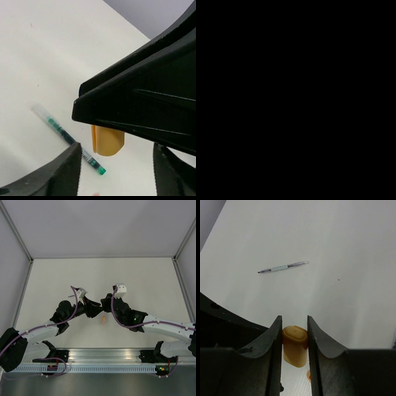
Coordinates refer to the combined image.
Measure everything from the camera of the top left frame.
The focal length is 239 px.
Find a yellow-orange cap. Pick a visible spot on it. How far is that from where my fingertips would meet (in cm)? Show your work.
Where the fingertips would meet: pixel (115, 147), depth ≈ 14.9 cm
Yellow-orange cap: pixel (107, 140), depth ≈ 14.8 cm
Ahead = object depth - fingertip depth = 14.8 - 14.9 = -0.1 cm
Right of the fingertips ≈ -0.5 cm
Down from the fingertips ≈ -0.4 cm
Distance = √(ahead² + right² + down²) = √((-0.1)² + (-0.5)² + (-0.4)²) = 0.6 cm
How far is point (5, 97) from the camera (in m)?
0.339
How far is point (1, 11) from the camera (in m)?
0.437
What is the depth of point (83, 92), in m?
0.153
